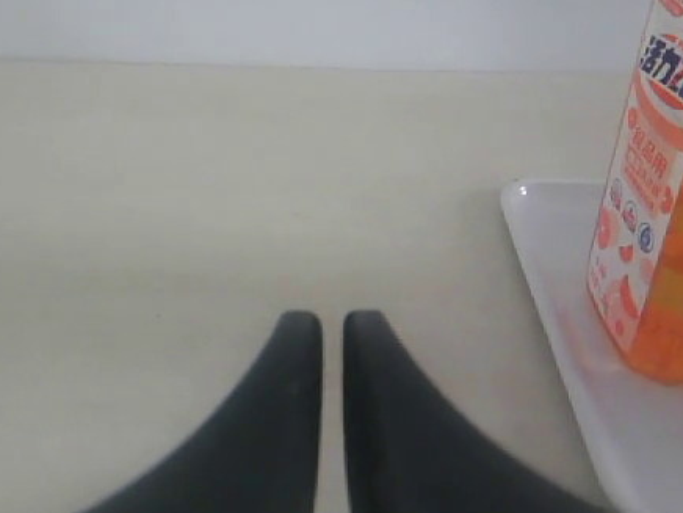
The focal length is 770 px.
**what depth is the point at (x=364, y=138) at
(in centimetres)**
Approximately 56.3 centimetres.

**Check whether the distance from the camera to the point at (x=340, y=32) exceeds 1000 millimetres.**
Nope.

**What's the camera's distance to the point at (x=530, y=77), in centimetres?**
Approximately 66.9 centimetres.

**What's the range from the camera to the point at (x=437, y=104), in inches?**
Approximately 24.3 inches.

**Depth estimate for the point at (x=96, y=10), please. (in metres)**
Approximately 0.626 metres.

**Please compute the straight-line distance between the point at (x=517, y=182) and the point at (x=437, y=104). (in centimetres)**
Approximately 13.7 centimetres.

